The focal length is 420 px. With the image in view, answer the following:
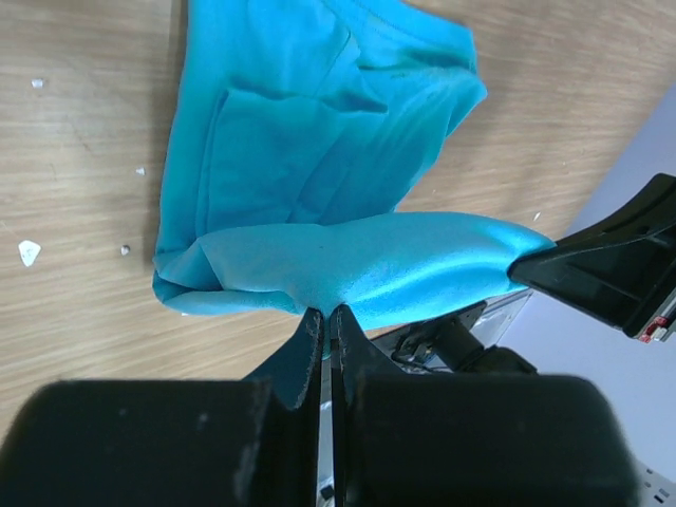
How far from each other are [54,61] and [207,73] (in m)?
0.063

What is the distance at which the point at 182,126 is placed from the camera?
0.213 metres

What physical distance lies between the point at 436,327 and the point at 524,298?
1.028ft

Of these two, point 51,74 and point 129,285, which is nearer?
point 51,74

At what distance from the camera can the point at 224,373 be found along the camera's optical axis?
0.395 meters

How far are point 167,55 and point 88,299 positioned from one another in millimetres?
154

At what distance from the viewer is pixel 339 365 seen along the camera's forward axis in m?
0.088

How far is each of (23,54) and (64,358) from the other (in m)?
0.192

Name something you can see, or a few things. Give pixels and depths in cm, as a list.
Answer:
- shirt (318, 201): 30.0 cm

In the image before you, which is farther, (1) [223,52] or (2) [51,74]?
(1) [223,52]

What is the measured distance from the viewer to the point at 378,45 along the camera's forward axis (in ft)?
0.831

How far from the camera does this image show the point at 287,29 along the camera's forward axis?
0.701 ft

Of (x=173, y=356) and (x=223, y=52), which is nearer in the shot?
(x=223, y=52)

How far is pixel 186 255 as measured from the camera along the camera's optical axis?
0.233m

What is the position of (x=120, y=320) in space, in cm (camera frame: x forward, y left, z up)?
(28.0, 14.8, -4.4)

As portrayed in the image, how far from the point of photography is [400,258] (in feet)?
0.604

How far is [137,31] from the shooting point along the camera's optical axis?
182mm

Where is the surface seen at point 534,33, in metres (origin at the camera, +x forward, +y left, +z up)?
(0.337, -0.161, 0.183)
